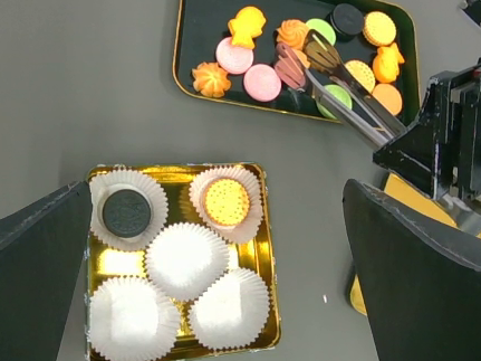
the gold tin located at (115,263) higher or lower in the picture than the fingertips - Lower
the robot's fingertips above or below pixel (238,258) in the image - Above
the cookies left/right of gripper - Right
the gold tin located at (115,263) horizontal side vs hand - Left
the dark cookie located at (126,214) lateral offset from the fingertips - Left: 8 centimetres
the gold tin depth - 40 centimetres
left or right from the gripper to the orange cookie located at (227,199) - Right
